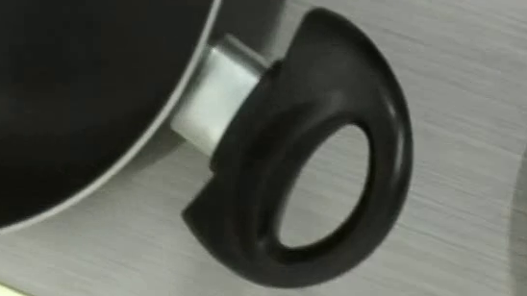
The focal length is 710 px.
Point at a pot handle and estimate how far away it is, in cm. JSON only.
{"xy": [328, 91], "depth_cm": 19.6}
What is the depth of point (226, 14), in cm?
21.1
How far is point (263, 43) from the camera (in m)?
0.256
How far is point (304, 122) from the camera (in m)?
0.199
